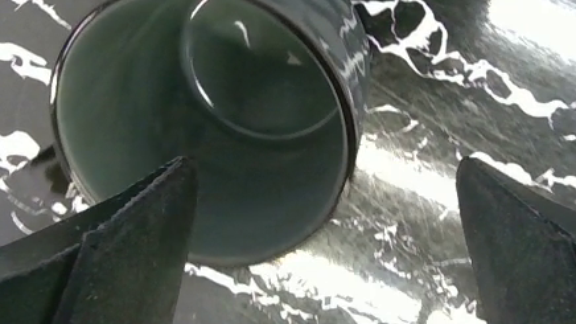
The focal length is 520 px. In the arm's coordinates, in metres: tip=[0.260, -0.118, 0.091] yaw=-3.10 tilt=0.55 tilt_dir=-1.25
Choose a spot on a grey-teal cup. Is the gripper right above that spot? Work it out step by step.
Grey-teal cup: pixel (229, 65)
Spot straight below the gripper: (326, 170)
Gap right in the picture ≈ -0.058 m
Gap up in the picture ≈ 0.007 m
Picture right, in the arm's axes = (cos(yaw), sin(yaw)) = (cos(-3.10), sin(-3.10)) = (-0.999, -0.042)
Picture up, in the arm's axes = (-sin(yaw), cos(yaw)) = (0.042, -0.999)
Move = gap right * picture right + gap up * picture up = -0.058 * (-0.999, -0.042) + 0.007 * (0.042, -0.999) = (0.058, -0.005) m
New position = tip + move = (0.260, -0.118) + (0.058, -0.005) = (0.318, -0.123) m
Length of the move = sqrt(0.058^2 + (-0.005)^2) = 0.058 m
Lined up (within 0.02 m)? 0.058 >= 0.02, so no
